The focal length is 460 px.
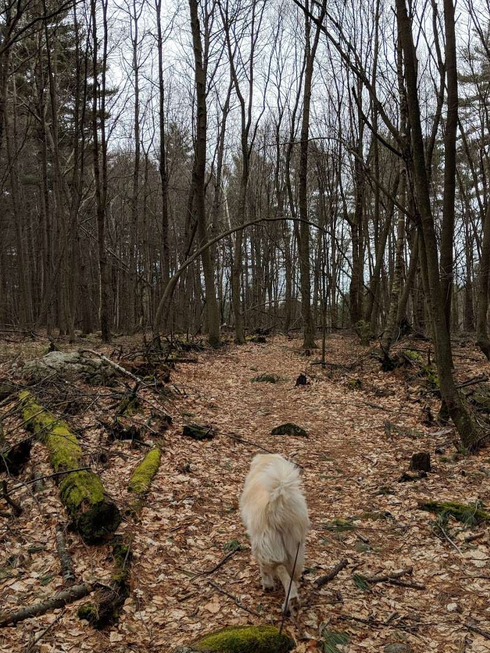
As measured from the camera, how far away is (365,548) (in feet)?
14.6

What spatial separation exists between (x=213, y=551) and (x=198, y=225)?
13.1 meters

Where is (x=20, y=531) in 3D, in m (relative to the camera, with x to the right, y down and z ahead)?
(-2.02, 1.85, 4.21)

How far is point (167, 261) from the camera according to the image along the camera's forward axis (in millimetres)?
17948

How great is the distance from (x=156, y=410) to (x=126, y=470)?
2.13m

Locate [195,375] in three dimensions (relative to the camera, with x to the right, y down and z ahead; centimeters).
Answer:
(-130, 130, 1222)

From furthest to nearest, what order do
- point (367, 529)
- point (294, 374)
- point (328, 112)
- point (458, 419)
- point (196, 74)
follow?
point (328, 112)
point (196, 74)
point (294, 374)
point (458, 419)
point (367, 529)

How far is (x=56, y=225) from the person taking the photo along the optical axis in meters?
23.8

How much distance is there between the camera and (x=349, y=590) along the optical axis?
3.79 m

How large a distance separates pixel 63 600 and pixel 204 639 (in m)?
1.10

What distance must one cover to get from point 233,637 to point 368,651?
938mm

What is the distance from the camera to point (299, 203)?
15855 millimetres

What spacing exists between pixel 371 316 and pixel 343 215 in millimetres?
4107

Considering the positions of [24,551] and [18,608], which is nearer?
[18,608]

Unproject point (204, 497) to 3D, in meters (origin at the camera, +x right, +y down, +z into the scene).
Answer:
(-0.49, 2.07, 5.55)

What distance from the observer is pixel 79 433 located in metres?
6.32

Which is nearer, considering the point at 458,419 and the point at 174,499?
the point at 174,499

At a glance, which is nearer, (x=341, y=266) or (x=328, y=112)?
(x=341, y=266)

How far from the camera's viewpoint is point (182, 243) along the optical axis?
33.1m

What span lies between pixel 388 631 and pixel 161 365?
846 centimetres

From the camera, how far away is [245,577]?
3.99 m

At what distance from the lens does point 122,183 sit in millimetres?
31787

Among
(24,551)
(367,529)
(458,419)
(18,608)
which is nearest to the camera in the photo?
(18,608)
